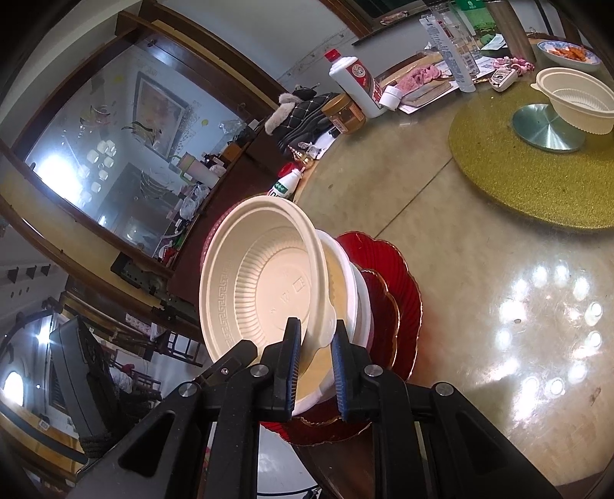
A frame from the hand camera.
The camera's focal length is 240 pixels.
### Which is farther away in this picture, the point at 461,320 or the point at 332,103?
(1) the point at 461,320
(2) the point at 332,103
2

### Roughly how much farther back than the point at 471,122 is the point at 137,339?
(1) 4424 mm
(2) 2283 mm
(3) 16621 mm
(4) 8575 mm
2

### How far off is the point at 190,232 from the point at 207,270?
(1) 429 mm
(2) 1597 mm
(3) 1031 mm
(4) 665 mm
3

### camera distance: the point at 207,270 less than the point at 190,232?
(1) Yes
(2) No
1

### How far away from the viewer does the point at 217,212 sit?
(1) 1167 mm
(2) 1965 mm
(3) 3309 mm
1

